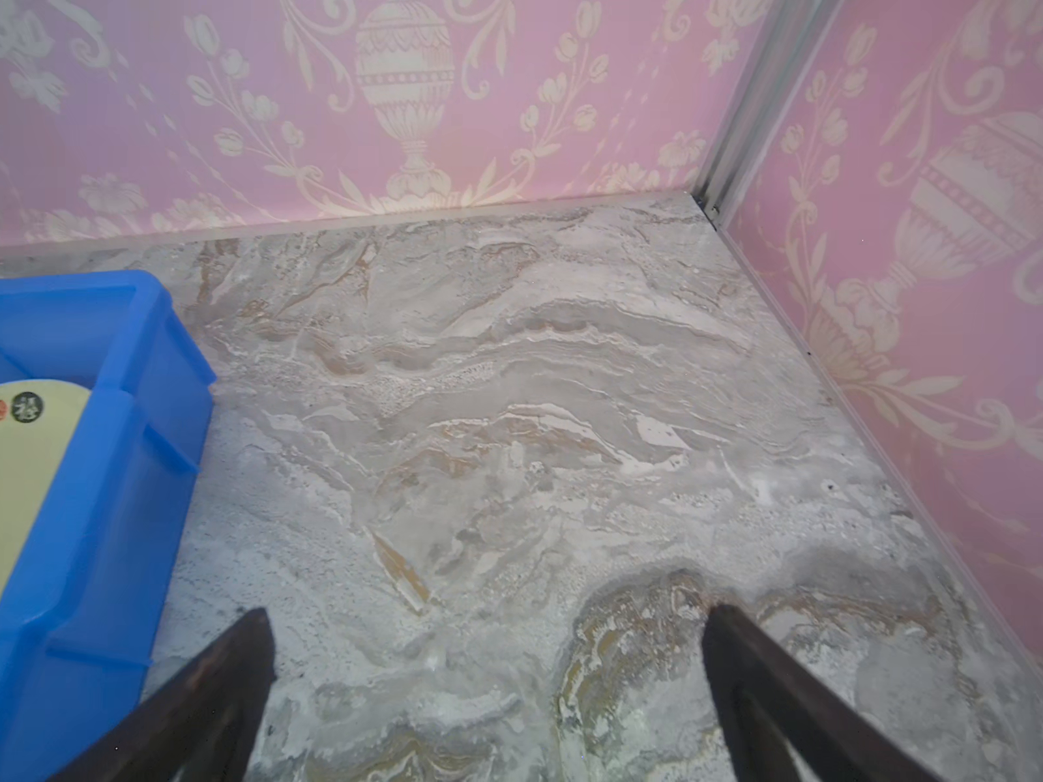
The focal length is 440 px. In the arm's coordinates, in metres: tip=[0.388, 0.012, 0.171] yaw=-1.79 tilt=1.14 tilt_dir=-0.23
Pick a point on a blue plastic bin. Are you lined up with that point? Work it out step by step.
Blue plastic bin: pixel (89, 330)
Where the gripper would land if lowered straight down: (480, 703)
Gap right in the image ≈ -0.225 m
Gap up in the image ≈ 0.157 m
Image right, in the arm's axes = (cos(yaw), sin(yaw)) = (cos(-1.79), sin(-1.79)) = (-0.217, -0.976)
Image up, in the arm's axes = (-sin(yaw), cos(yaw)) = (0.976, -0.217)
Move = gap right × image right + gap up × image up = -0.225 × (-0.217, -0.976) + 0.157 × (0.976, -0.217) = (0.202, 0.186) m
Goal = tip + move = (0.388, 0.012) + (0.202, 0.186) = (0.590, 0.198) m
Distance to move = √(0.202² + 0.186²) = 0.275 m
Lined up (within 0.02 m)? 0.275 ≥ 0.02, so no
